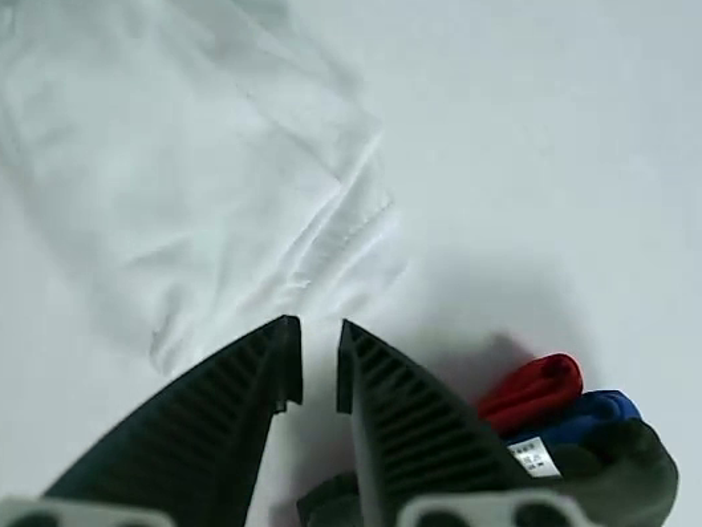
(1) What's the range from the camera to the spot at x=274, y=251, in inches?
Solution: 9.3 inches
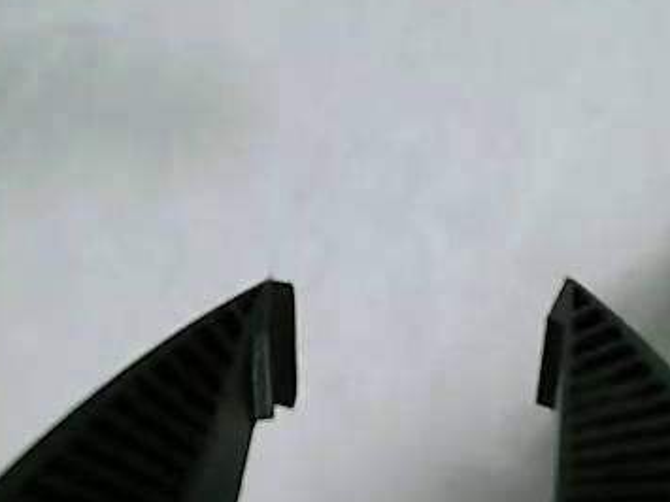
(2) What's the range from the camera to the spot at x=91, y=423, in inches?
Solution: 3.9 inches
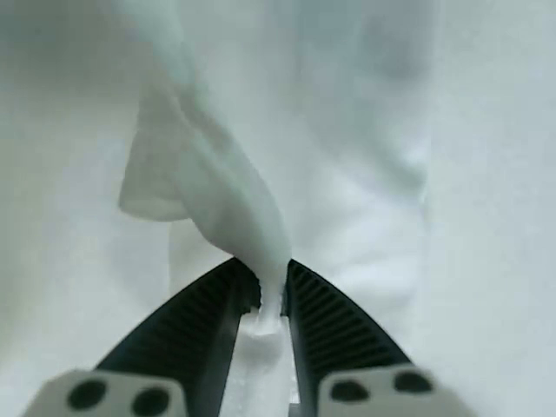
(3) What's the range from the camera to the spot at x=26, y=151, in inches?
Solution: 6.2 inches
